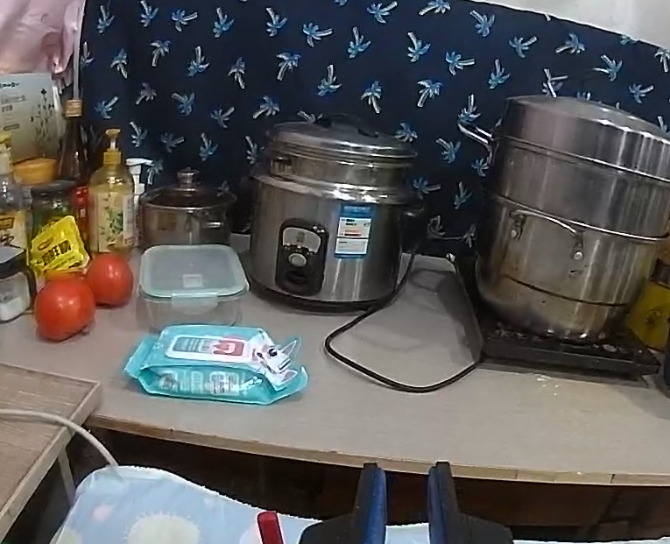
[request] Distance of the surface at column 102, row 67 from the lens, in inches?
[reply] 39.0in
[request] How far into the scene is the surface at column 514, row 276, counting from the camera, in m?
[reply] 0.709m
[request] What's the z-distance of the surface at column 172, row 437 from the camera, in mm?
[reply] 516mm
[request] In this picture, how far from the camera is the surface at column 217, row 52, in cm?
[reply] 96.4cm
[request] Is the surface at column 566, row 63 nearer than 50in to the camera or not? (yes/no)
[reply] Yes
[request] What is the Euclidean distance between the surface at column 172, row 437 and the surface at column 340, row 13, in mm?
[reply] 772mm
